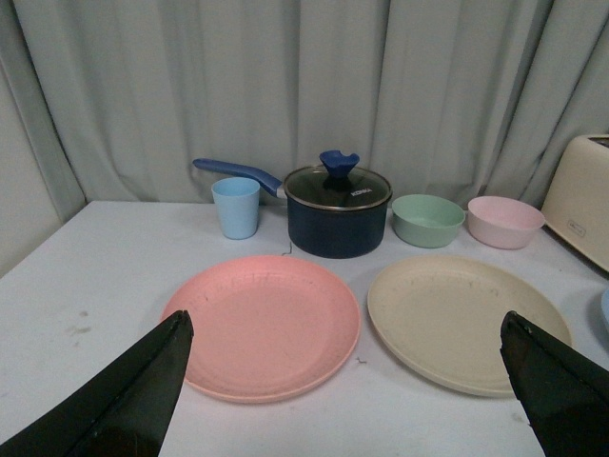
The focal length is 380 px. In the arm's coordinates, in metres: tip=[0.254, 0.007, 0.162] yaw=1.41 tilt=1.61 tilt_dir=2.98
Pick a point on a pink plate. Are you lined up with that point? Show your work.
Pink plate: pixel (264, 325)
Where the gripper would land if lowered straight down: below the picture
Gap right in the picture ≈ -0.046 m
Gap up in the picture ≈ 0.270 m
Picture right, in the arm's axes = (cos(yaw), sin(yaw)) = (cos(1.41), sin(1.41)) = (0.160, 0.987)
Picture up, in the arm's axes = (-sin(yaw), cos(yaw)) = (-0.987, 0.160)
Move = gap right × picture right + gap up × picture up = -0.046 × (0.160, 0.987) + 0.270 × (-0.987, 0.160) = (-0.274, -0.002) m
Target = tip + move = (0.254, 0.007) + (-0.274, -0.002) = (-0.020, 0.005) m
Distance to move = √((-0.274)² + (-0.002)²) = 0.274 m
Lined up (within 0.02 m)? 0.274 ≥ 0.02, so no
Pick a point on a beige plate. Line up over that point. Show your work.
Beige plate: pixel (466, 319)
Where the gripper would land if lowered straight down: below the picture
Gap right in the picture ≈ 0.201 m
Gap up in the picture ≈ 0.282 m
Picture right, in the arm's axes = (cos(yaw), sin(yaw)) = (cos(1.41), sin(1.41)) = (0.160, 0.987)
Picture up, in the arm's axes = (-sin(yaw), cos(yaw)) = (-0.987, 0.160)
Move = gap right × picture right + gap up × picture up = 0.201 × (0.160, 0.987) + 0.282 × (-0.987, 0.160) = (-0.246, 0.244) m
Target = tip + move = (0.254, 0.007) + (-0.246, 0.244) = (0.008, 0.251) m
Distance to move = √((-0.246)² + 0.244²) = 0.346 m
Lined up to begin with (within 0.02 m)? 0.346 ≥ 0.02, so no
